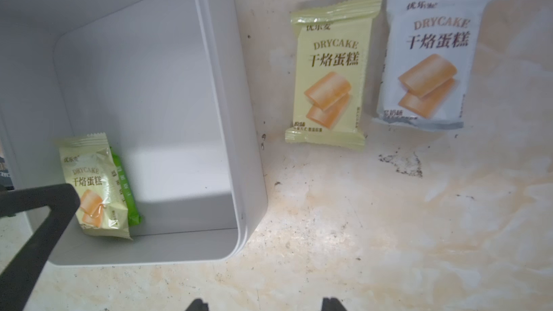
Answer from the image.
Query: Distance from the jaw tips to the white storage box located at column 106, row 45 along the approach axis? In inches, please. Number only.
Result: 6.0
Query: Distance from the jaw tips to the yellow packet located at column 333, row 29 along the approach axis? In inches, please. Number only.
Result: 4.0
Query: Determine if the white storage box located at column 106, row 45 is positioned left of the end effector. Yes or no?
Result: Yes.
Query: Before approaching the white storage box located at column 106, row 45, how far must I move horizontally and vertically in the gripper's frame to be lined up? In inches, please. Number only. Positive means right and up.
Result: (-5.4, +3.5)
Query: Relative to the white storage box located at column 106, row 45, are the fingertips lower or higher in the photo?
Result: Lower.
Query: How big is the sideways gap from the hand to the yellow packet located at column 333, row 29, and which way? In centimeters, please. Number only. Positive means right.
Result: +4.0
